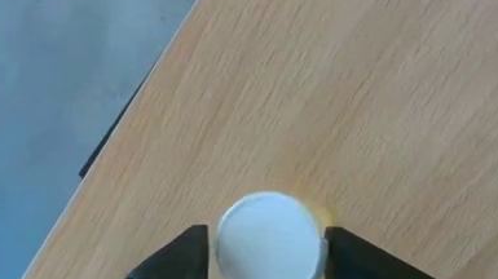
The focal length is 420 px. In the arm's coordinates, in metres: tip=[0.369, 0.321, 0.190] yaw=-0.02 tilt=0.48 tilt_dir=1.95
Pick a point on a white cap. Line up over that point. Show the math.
White cap: at (233, 277)
Going straight down, the gripper lands at: (274, 246)
Offset right in the image ≈ -0.009 m
Offset up in the image ≈ -0.006 m
Image right, in the arm's axes = (cos(yaw), sin(yaw)) = (cos(-0.02), sin(-0.02)) = (1.000, -0.020)
Image up, in the arm's axes = (-sin(yaw), cos(yaw)) = (0.020, 1.000)
Move = offset right × image right + offset up × image up = -0.009 × (1.000, -0.020) + (-0.006) × (0.020, 1.000) = (-0.009, -0.006) m
Goal = tip + move = (0.369, 0.321) + (-0.009, -0.006) = (0.360, 0.315) m
Length of the move = √((-0.009)² + (-0.006)²) = 0.011 m
Already lined up (within 0.02 m)? 0.011 < 0.02, so yes
